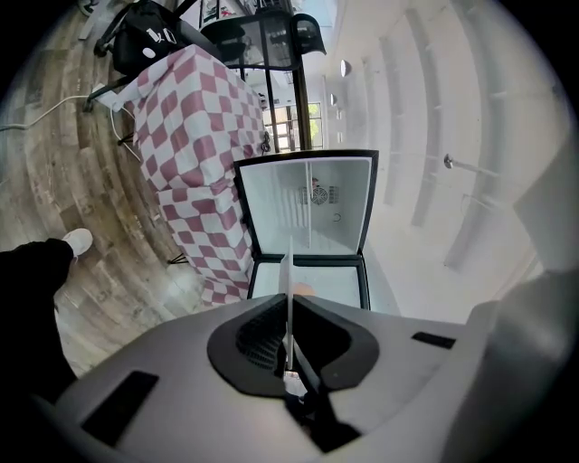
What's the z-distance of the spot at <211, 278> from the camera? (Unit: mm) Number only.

633

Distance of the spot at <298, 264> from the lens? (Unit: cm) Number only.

53.2

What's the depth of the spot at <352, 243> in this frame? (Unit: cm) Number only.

55.7

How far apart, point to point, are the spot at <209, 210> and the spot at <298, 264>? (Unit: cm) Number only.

38.3

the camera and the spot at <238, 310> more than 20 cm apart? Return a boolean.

false

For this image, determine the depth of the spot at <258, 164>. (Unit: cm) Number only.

40.5

